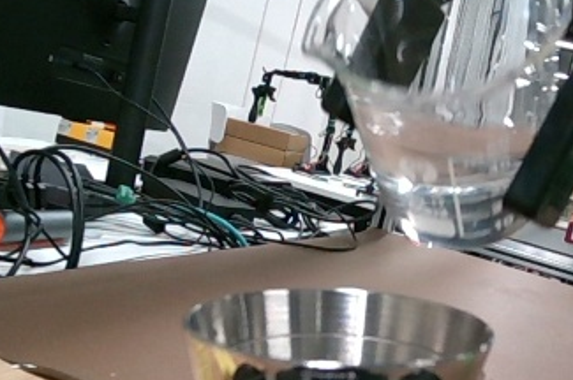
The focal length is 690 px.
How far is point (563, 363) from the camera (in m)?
0.697
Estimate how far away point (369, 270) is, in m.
0.927
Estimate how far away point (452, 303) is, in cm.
84.3
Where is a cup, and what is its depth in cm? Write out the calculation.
Pixel: (439, 27)
Edge pixels: (303, 38), (547, 110)
Apparent size = sqrt((547 - 303)^2 + (110 - 38)^2) = 254 px
Actual size ≈ 6.3 cm
Depth = focal length * actual size / apparent size = 690 * 6.3 / 254 = 17.1 cm
